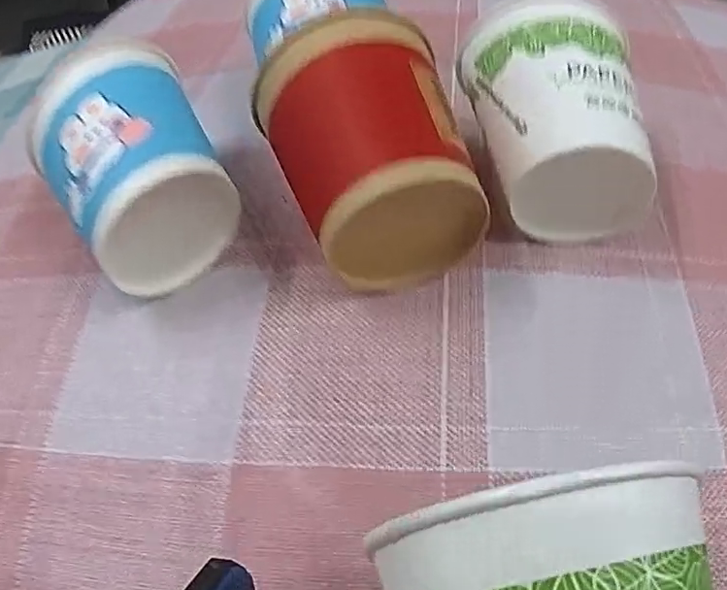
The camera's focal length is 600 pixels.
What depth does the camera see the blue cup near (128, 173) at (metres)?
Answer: 0.182 m.
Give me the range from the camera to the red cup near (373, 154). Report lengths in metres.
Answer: 0.175 m.
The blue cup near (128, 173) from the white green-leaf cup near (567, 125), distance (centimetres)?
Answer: 14.1 cm.
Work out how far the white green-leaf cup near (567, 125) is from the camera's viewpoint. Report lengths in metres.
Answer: 0.182 m.
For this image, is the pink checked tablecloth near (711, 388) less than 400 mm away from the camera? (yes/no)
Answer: Yes.
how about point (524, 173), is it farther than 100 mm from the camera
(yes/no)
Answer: Yes.
